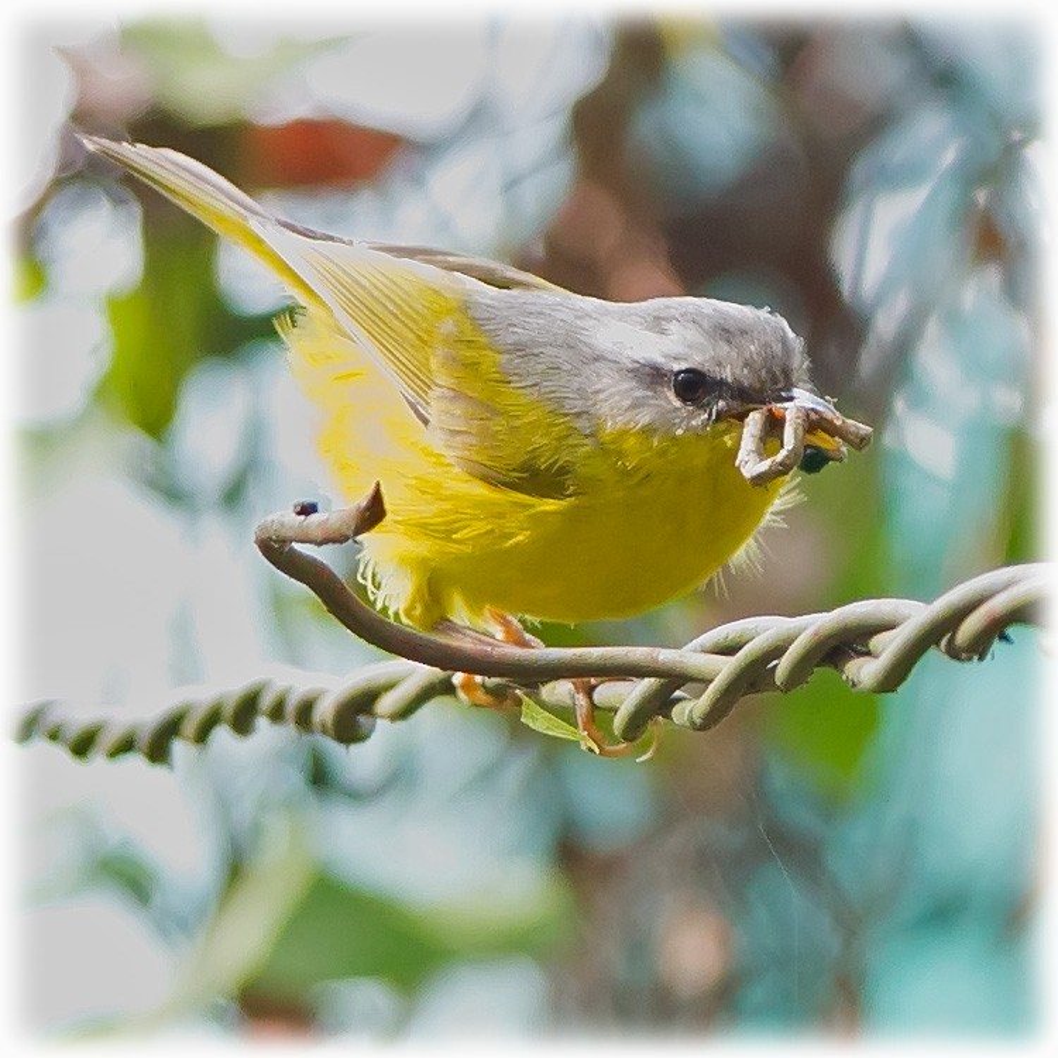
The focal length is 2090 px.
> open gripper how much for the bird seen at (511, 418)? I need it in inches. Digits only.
2.1
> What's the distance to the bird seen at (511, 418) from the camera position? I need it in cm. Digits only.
30.9
